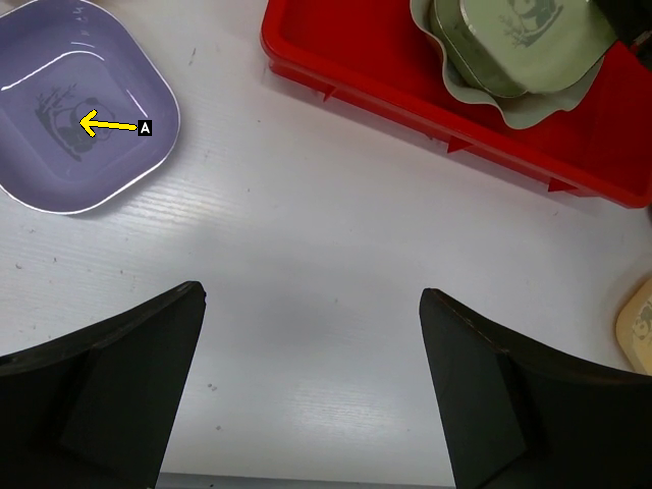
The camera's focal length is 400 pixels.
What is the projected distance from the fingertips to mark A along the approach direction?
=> Roughly 204 mm.
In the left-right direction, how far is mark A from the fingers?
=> Roughly 197 mm to the left.
